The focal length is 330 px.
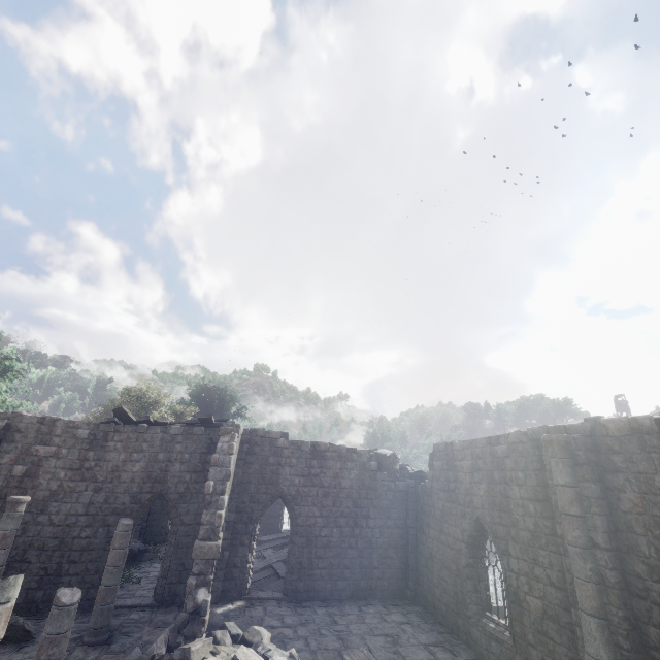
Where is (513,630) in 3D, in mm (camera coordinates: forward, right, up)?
(9969, 5530, -9081)

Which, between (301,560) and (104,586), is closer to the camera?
(104,586)

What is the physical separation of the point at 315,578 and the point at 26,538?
11.8m

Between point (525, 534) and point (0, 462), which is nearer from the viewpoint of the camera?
point (525, 534)

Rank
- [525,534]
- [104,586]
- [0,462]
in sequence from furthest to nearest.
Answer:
[0,462] → [104,586] → [525,534]

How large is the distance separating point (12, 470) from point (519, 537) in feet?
63.0

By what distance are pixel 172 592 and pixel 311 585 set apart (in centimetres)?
577

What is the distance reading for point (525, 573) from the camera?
32.3 ft

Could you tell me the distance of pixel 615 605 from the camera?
7.20m

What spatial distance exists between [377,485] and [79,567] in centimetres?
1298

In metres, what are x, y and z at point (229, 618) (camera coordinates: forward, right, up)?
(12.29, -3.74, -10.73)

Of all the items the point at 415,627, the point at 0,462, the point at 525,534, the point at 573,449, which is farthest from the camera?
the point at 0,462

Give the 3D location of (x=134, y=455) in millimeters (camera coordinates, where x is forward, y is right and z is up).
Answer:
(14891, -8818, -5654)

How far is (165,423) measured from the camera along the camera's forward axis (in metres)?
16.0

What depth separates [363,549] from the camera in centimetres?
1566

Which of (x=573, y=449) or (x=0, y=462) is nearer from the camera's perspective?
(x=573, y=449)

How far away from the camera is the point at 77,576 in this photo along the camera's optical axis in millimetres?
12930

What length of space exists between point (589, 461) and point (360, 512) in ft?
36.0

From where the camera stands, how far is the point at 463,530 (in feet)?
41.8

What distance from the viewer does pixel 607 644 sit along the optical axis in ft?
23.5

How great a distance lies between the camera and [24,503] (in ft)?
36.6

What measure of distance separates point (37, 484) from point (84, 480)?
64.8 inches

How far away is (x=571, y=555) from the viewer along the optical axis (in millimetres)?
8062
